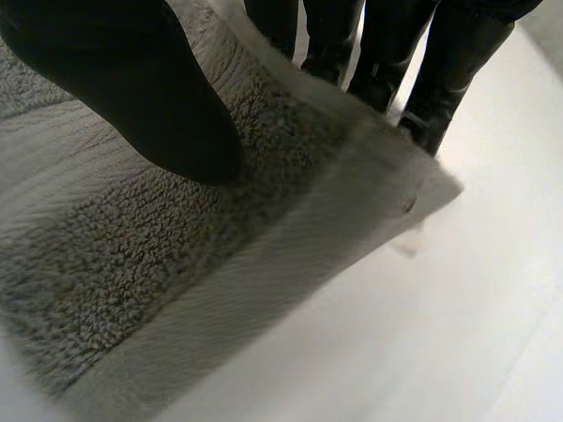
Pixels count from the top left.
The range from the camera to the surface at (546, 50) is 51.0 centimetres.
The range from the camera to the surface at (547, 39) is 50.5 centimetres.
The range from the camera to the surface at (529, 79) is 47.6 centimetres.
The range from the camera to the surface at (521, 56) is 48.7 centimetres.
